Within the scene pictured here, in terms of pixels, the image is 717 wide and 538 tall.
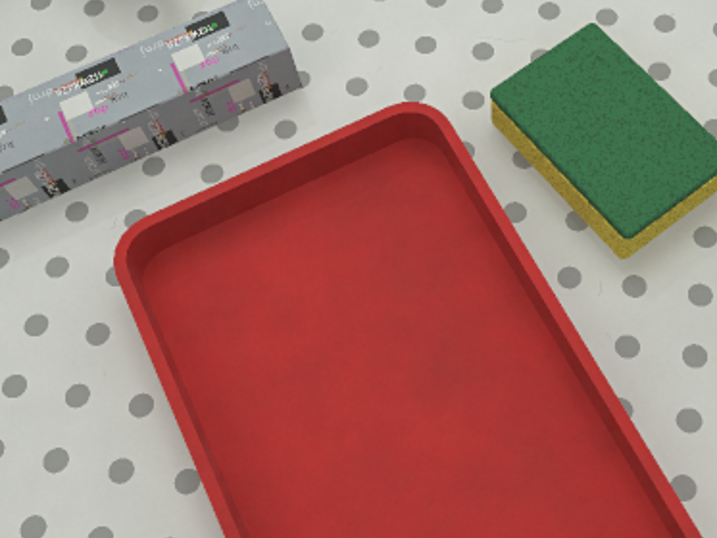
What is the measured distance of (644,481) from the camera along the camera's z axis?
46.7 centimetres

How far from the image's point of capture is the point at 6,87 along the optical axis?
633 mm

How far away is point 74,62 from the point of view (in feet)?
2.081

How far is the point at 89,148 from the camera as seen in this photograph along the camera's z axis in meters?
0.574

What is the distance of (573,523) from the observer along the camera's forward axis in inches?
18.71

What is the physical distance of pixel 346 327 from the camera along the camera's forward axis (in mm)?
534

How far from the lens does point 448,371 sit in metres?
0.516
